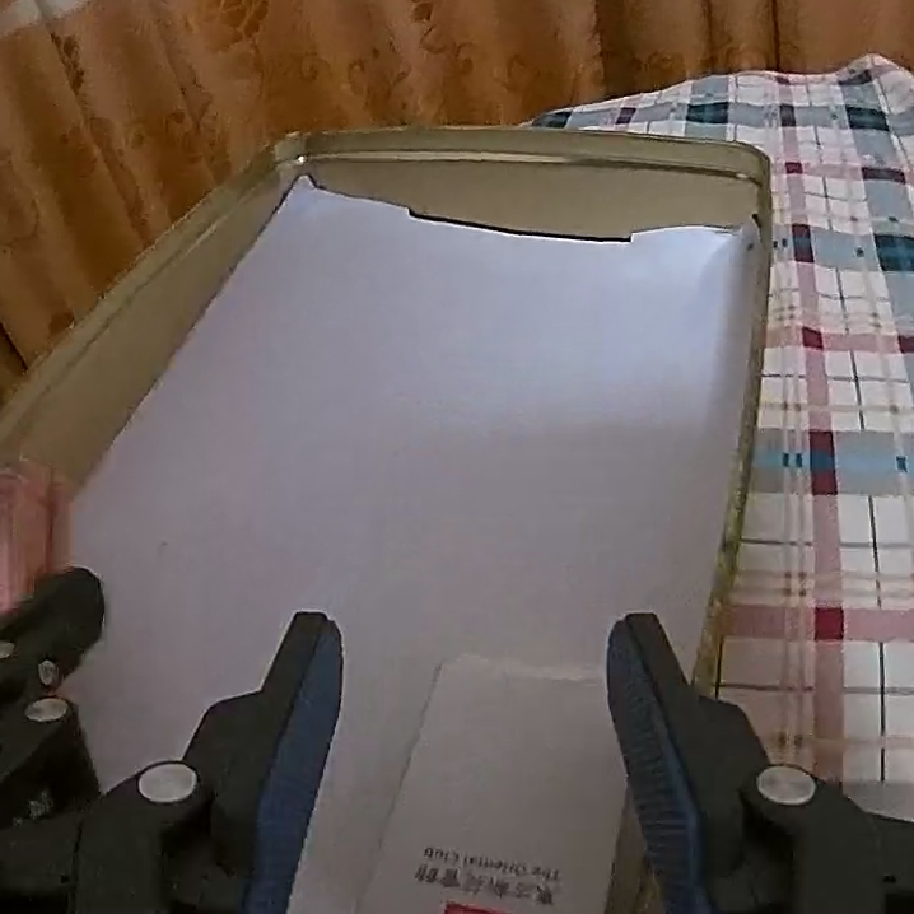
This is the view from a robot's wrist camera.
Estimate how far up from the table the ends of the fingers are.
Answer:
roughly 5.7 cm
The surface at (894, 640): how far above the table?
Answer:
roughly 0.0 cm
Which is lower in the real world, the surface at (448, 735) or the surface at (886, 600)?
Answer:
the surface at (886, 600)
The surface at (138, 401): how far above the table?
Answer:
roughly 3.0 cm
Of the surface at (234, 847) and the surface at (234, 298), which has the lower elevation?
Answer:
the surface at (234, 298)
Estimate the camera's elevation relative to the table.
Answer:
roughly 17.1 cm
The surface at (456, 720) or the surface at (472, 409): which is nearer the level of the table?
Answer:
the surface at (472, 409)
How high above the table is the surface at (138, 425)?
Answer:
roughly 2.8 cm
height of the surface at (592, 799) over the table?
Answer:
roughly 4.2 cm
